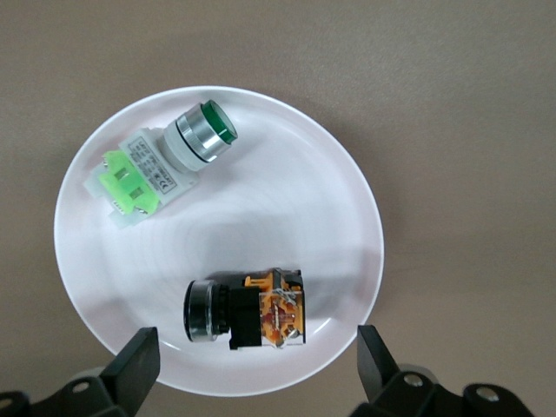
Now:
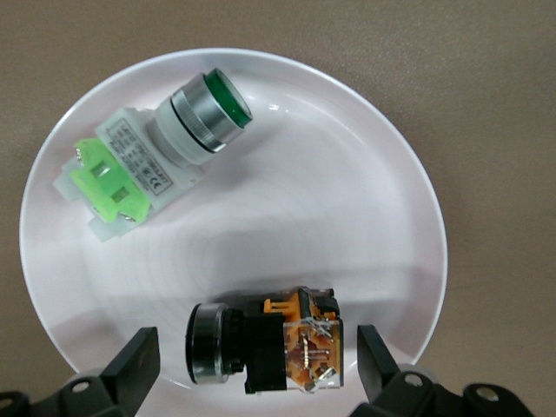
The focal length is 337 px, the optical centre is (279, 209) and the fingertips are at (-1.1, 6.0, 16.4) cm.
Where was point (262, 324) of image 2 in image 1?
[243, 295]
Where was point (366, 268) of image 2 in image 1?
[325, 252]
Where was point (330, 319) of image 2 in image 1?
[295, 290]
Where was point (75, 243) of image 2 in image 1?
[97, 231]
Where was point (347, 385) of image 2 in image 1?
[308, 342]
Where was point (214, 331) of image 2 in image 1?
[205, 301]
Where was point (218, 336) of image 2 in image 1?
[209, 305]
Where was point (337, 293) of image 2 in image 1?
[303, 272]
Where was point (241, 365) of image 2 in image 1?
[226, 327]
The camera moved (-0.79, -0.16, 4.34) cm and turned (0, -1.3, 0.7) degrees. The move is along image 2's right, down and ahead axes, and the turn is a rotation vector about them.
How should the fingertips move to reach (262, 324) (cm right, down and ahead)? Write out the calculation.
Same point in image 1: (243, 295)
Lens distortion: small
With the camera's turn undone = (243, 295) rotated by (0, 1.3, -0.7) degrees = (252, 295)
Parallax in y = 295 − 324 = -29 px
Pixels from centre = 295 − 209 = 86 px
Depth = (focal length × move down − pixels from centre × move ahead) / parallax = (337 × (-0.16) − 86 × 4.34) / (-29) = (-53.92 − 373.24) / (-29) = -427.16 / (-29) = 14.7 cm
Right of the camera = (x − centre x) × depth / focal length = (262 − 279) × 14.7 / 337 = -0.7 cm
Down from the camera = (y − centre y) × depth / focal length = (324 − 209) × 14.7 / 337 = 5.0 cm
Offset = (right, down, depth) − fingertips = (-0.7, 5.0, 14.7) − (-1.1, 6.0, 16.4) = (0.4, -1.0, -1.7) cm
Between the fingers? maybe
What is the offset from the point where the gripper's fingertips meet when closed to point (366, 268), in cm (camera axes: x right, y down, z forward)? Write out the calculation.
Same point in image 1: (325, 252)
Lens distortion: small
With the camera's turn undone = (325, 252) rotated by (0, 1.3, -0.7) degrees = (333, 252)
Parallax in x = 333 − 366 = -33 px
Pixels from centre = 333 − 279 = 54 px
Depth = (focal length × move right − pixels from centre × move ahead) / parallax = (337 × (-0.79) − 54 × 4.34) / (-33) = (-266.23 − 234.36) / (-33) = -500.59 / (-33) = 15.2 cm
Right of the camera = (x − centre x) × depth / focal length = (366 − 279) × 15.2 / 337 = 3.9 cm
Down from the camera = (y − centre y) × depth / focal length = (268 − 209) × 15.2 / 337 = 2.7 cm
Offset = (right, down, depth) − fingertips = (3.9, 2.7, 15.2) − (-1.1, 6.0, 16.4) = (5.0, -3.3, -1.2) cm
Between the fingers? no
